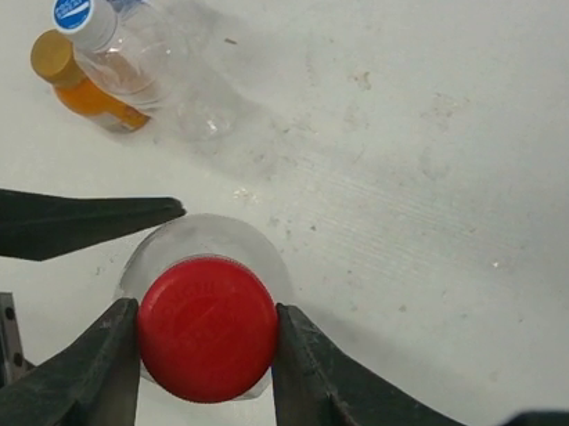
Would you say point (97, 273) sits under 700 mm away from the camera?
Yep.
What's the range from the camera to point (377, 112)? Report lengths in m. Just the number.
0.500
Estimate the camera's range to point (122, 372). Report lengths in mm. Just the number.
108
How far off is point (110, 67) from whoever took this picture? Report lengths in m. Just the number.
0.372
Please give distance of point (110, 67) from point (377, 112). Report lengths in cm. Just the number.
22.4
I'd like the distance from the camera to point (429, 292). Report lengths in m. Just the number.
0.468
